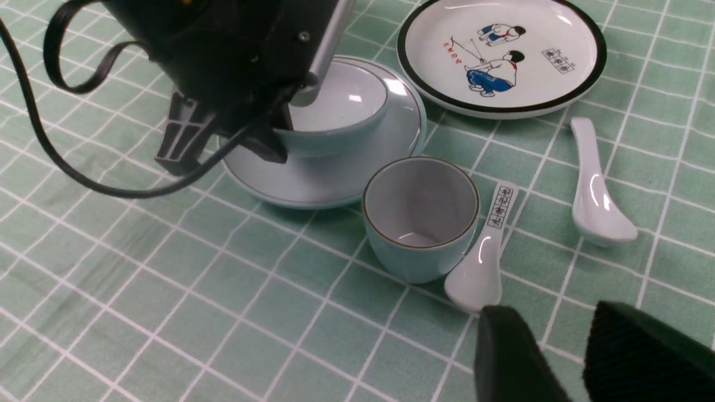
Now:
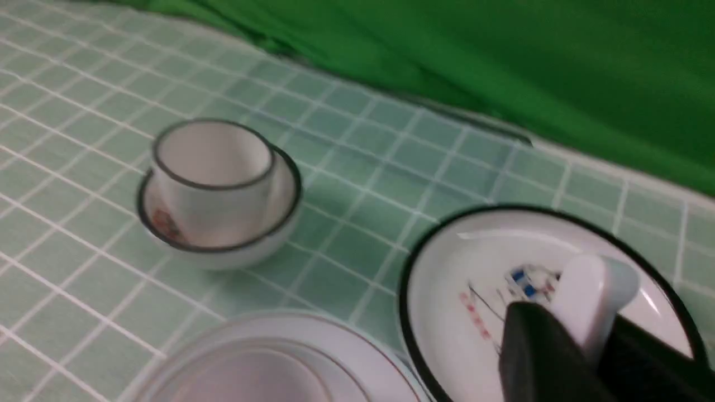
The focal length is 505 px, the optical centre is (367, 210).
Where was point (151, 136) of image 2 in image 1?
out of view
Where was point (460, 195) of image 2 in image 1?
out of view
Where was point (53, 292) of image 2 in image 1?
hidden
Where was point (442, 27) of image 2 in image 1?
out of view
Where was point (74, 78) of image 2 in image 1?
out of view
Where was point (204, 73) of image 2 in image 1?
out of view
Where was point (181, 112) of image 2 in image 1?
out of view
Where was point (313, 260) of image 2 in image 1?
[341, 36]
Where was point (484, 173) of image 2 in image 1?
out of view
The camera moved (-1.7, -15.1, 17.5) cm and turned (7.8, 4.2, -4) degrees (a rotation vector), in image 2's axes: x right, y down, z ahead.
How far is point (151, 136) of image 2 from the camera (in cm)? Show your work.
In image 1: out of view, so can't triangulate
Depth: about 47.5 cm
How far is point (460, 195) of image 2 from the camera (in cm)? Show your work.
In image 1: out of view, so can't triangulate
Depth: about 42.8 cm
